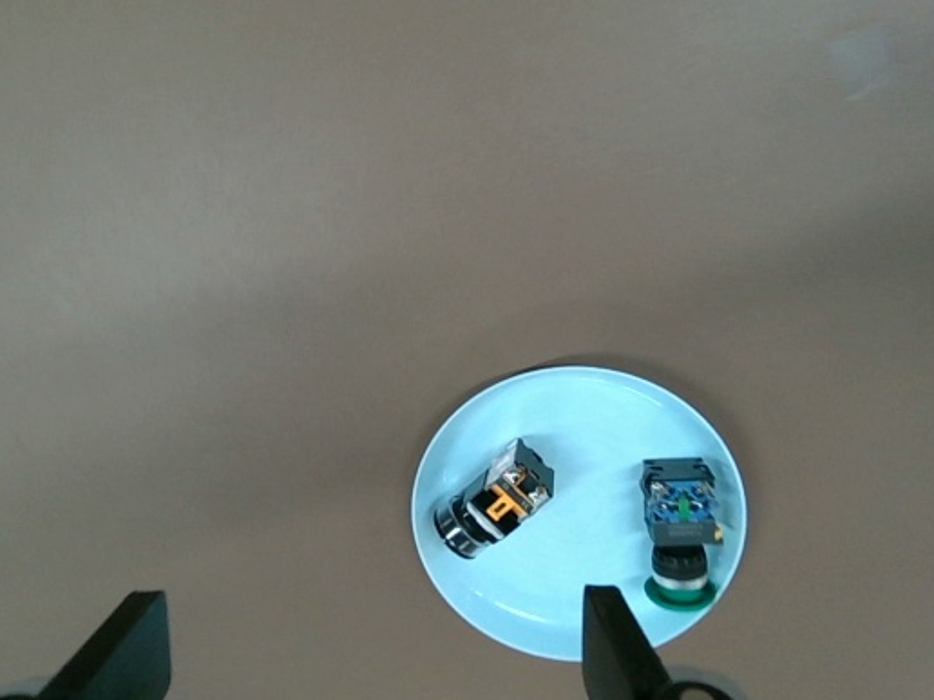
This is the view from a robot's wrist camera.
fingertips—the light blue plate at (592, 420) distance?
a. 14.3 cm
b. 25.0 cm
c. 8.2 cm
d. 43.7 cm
b
